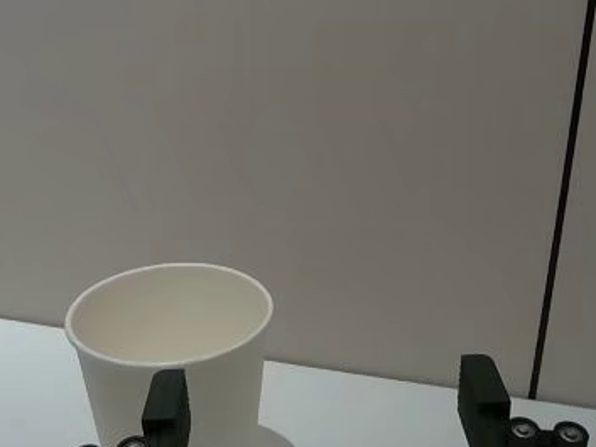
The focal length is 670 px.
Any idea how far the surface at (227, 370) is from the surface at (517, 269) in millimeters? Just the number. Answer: 194
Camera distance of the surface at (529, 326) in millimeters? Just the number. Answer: 397
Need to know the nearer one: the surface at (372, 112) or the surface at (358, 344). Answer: surface at (372, 112)
